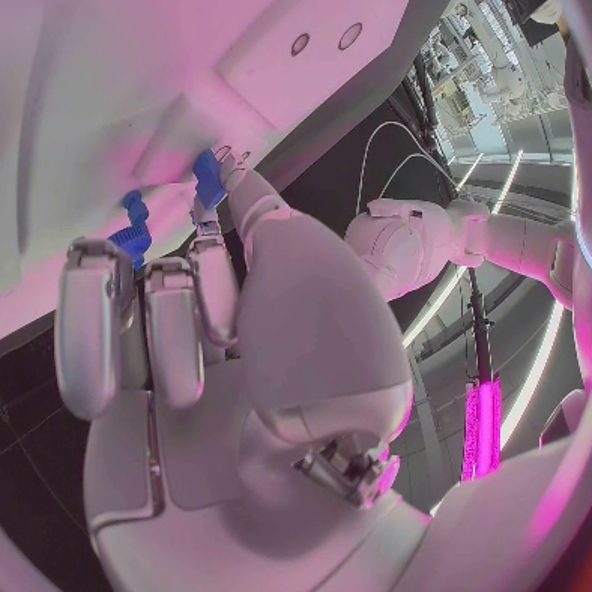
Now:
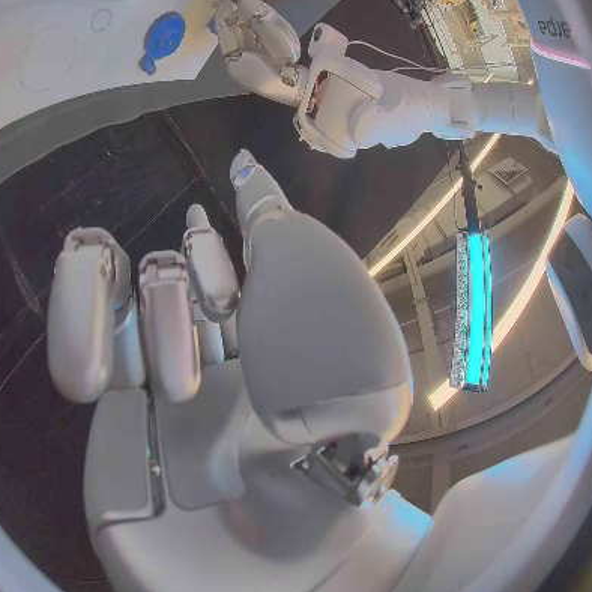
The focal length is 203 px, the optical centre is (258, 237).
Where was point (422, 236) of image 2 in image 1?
[423, 332]
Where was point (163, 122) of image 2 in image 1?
hidden
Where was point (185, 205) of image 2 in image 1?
hidden
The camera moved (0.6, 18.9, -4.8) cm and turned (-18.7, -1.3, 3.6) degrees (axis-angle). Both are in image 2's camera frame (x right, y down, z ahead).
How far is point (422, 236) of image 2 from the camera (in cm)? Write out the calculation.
Match in image 1: (423, 332)
Lens distortion: too large to triangulate
Depth by eye: about 285.2 cm
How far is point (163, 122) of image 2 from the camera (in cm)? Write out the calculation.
Match in image 1: hidden, so can't triangulate
Depth by eye: about 76.8 cm
